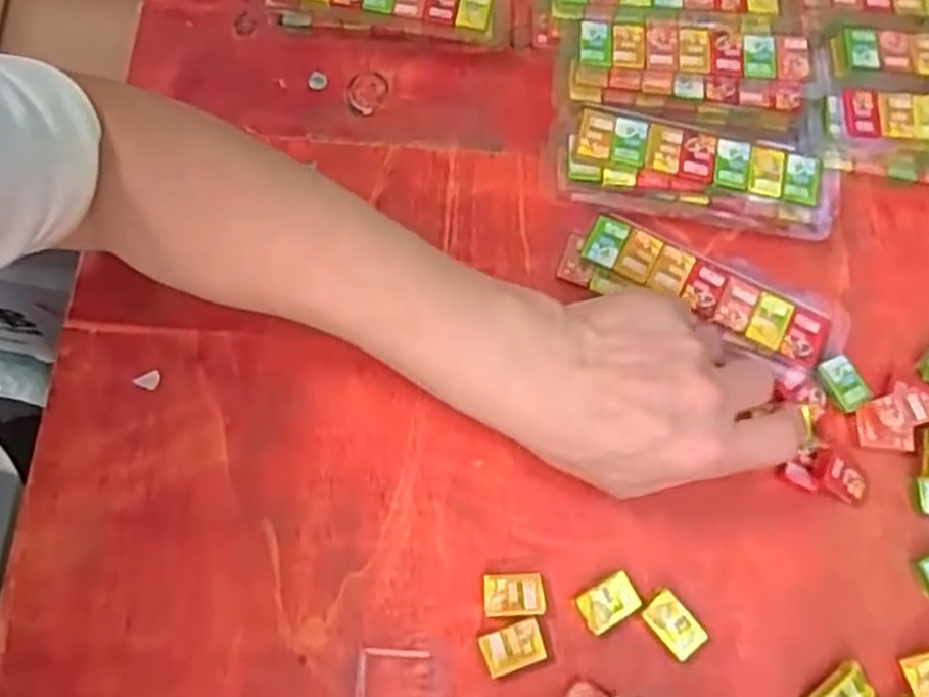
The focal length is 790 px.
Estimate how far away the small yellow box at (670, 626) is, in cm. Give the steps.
Endpoints: (650, 596), (699, 652)
Real size ≈ 3.2 cm
Apparent size = sqrt((699 - 650)^2 + (652 - 596)^2) = 74 px
Depth = focal length * real size / apparent size = 790 * 3.2 / 74 = 34.2 cm
